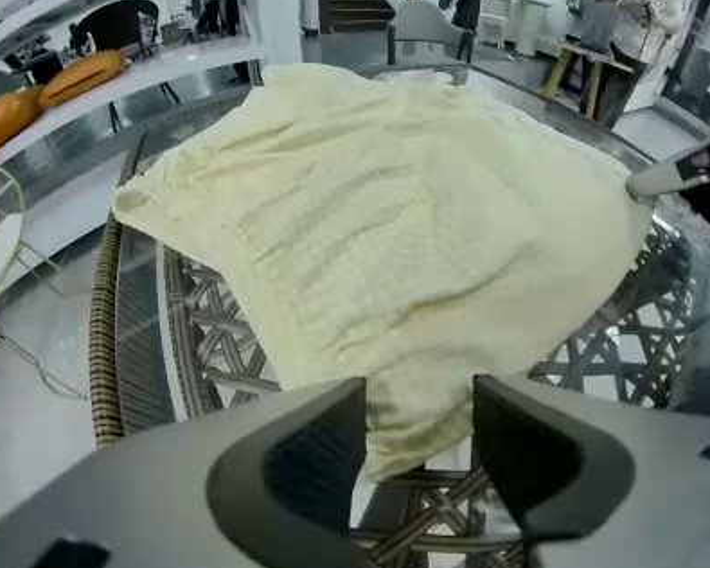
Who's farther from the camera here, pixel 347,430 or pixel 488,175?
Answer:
Pixel 488,175.
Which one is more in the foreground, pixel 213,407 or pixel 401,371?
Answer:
Pixel 401,371.
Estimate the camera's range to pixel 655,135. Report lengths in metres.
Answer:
1.751 m.
